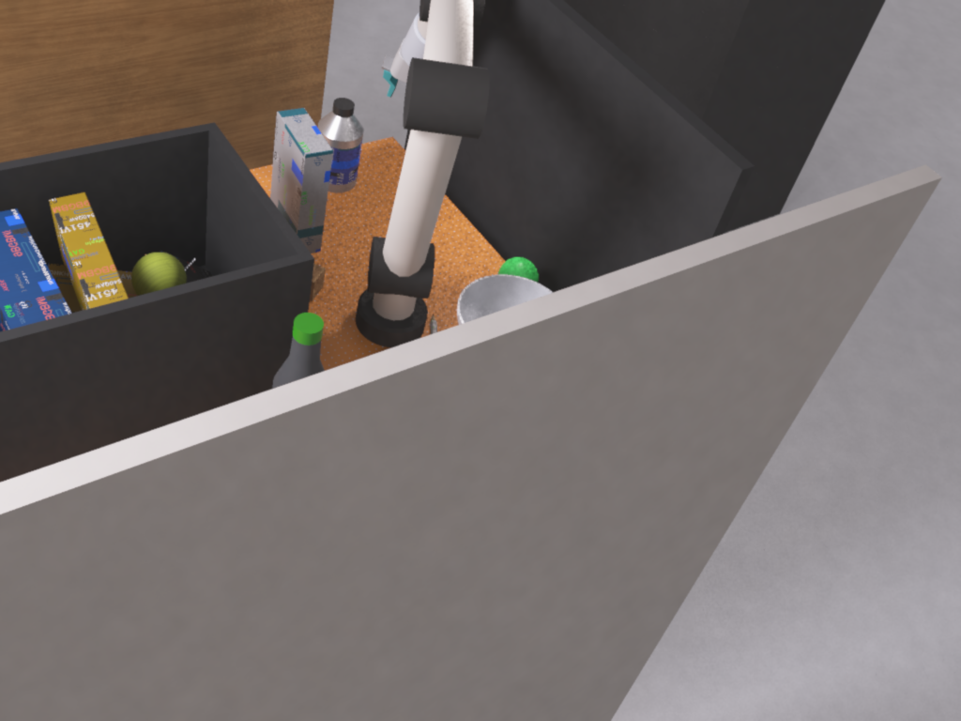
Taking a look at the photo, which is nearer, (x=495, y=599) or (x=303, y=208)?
(x=495, y=599)

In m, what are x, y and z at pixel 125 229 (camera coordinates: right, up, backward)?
(-0.434, 0.160, -1.371)

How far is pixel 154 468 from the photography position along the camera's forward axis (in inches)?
25.39

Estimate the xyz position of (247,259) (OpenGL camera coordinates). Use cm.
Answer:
(-28.2, 12.2, -135.3)

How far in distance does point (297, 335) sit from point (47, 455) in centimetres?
31.4

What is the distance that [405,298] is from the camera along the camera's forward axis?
1.418 m

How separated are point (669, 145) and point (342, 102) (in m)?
0.501

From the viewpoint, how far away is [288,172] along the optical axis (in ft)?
4.863

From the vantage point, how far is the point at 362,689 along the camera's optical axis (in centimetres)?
107.3

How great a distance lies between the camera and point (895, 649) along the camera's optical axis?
7.552 feet

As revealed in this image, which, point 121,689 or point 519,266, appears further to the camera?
point 519,266

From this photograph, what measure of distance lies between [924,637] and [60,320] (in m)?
1.928

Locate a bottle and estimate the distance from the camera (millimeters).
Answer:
[343, 144], 1589 millimeters

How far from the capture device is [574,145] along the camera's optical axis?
4.819 feet

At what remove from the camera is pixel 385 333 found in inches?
56.43

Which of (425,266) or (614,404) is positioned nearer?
(614,404)

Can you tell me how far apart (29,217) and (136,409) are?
0.263m

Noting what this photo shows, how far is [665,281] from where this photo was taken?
848 millimetres
